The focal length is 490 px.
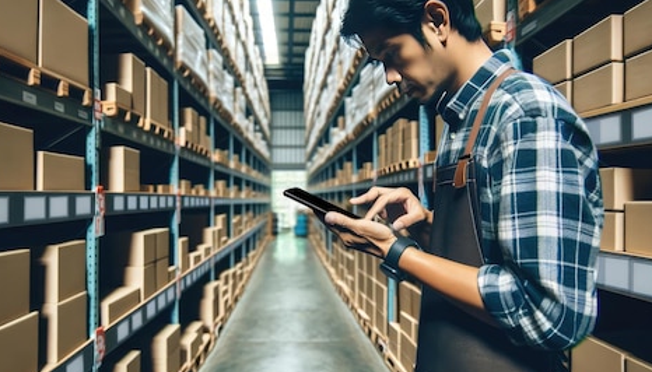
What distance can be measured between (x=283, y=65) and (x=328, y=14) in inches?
489

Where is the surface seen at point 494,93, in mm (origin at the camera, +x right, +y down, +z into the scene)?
(373, -206, 1061)

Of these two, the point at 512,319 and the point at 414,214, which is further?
the point at 414,214

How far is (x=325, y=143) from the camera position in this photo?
13.5 metres

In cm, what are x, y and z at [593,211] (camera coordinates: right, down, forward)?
(55, 5, 99)

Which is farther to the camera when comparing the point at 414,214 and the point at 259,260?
the point at 259,260

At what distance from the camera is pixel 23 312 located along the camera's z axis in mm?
2121

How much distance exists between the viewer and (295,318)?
267 inches

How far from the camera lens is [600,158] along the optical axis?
2294mm

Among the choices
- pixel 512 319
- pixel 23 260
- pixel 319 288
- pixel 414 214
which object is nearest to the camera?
pixel 512 319

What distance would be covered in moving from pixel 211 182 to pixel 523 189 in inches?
226

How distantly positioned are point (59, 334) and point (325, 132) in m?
10.0

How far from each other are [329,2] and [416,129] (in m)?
4.93

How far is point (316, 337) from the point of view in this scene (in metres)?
5.90

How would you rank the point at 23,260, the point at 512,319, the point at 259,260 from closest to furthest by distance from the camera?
the point at 512,319, the point at 23,260, the point at 259,260

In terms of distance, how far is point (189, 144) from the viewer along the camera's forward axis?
192 inches

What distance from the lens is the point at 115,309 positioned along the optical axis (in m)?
2.97

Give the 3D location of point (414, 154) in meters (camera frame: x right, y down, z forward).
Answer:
(0.74, -0.26, 4.04)

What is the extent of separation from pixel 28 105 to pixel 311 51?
39.1 feet

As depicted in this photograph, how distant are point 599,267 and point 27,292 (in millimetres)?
2271

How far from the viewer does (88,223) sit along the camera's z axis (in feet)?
8.88

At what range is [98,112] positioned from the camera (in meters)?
2.77

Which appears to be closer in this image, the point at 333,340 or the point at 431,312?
the point at 431,312
